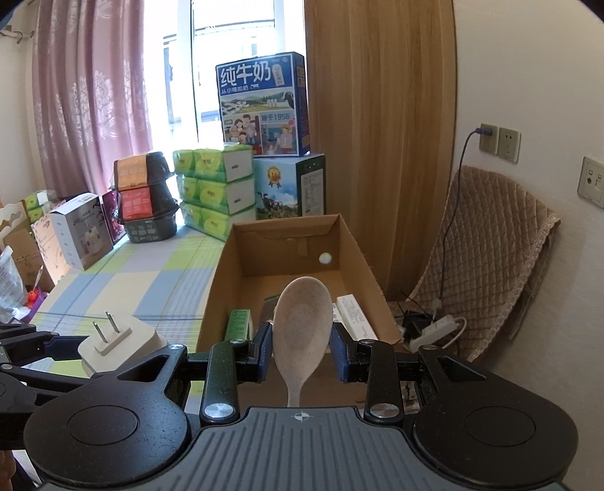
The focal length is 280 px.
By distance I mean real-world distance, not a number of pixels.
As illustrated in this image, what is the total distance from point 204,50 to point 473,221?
189.6 cm

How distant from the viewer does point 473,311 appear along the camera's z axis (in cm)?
68.6

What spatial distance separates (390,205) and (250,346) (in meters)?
0.904

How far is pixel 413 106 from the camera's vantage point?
74.5 cm

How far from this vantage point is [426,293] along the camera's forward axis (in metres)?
0.947

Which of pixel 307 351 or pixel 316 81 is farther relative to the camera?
pixel 316 81

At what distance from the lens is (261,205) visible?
2.554ft

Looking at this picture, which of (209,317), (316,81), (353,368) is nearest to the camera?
(353,368)

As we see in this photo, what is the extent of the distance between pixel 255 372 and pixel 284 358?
0.139 feet

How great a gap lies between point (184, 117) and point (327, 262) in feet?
5.215

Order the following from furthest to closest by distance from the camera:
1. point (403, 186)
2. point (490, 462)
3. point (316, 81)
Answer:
point (403, 186)
point (316, 81)
point (490, 462)

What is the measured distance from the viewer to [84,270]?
0.648 meters

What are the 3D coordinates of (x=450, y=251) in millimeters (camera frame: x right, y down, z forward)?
(477, -33, 816)

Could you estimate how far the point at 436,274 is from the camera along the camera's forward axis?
89.6cm

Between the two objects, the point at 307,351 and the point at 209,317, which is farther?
the point at 209,317

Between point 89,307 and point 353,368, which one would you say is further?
point 89,307

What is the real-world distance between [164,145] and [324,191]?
1.324 metres

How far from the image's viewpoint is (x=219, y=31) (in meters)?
1.401

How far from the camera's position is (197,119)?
5.304 ft

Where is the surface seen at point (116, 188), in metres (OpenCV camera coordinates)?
(-0.538, -0.213, 0.673)

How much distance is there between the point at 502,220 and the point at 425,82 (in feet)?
1.619

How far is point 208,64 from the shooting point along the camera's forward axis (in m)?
1.493

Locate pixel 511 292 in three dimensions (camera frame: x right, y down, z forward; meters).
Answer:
(0.501, 0.074, 0.538)
